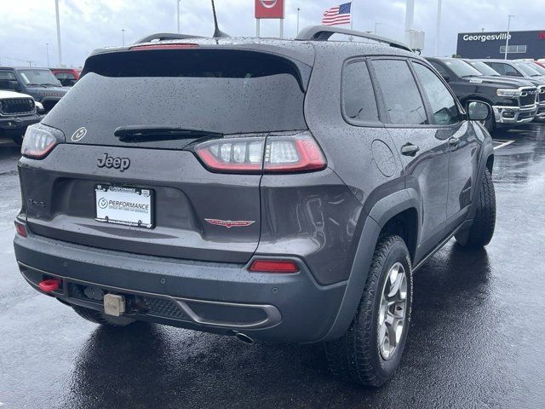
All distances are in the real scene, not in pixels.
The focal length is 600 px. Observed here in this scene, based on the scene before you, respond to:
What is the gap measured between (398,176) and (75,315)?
2.41 meters

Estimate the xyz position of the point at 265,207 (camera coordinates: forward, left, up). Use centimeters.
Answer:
(248, 3, -1)

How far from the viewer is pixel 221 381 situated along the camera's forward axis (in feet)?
10.6

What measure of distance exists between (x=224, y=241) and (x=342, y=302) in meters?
0.61

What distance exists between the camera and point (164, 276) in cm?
257

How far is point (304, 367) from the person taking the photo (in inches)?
133

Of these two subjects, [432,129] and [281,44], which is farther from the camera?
[432,129]

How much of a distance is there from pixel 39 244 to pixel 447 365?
230 cm

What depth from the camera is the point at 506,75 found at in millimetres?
19141

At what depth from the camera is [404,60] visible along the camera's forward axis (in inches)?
155

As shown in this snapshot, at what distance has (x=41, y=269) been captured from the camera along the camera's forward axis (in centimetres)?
293

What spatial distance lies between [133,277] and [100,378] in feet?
3.10

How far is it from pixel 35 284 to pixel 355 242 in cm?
163

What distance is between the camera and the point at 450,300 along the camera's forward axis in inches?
175

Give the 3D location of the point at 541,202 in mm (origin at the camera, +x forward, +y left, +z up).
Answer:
(7930, -3545, 28)

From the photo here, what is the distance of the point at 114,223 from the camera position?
2744 millimetres

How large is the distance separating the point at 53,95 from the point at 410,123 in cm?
1388

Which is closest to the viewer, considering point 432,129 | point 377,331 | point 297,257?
point 297,257

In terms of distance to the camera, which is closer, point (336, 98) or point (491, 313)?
point (336, 98)

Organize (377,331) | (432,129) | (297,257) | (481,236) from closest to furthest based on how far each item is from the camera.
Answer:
(297,257), (377,331), (432,129), (481,236)

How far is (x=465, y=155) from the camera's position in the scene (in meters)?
4.55

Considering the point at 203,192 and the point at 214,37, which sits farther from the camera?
the point at 214,37

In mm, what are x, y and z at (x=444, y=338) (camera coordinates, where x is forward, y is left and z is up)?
(3771, -1077, -842)
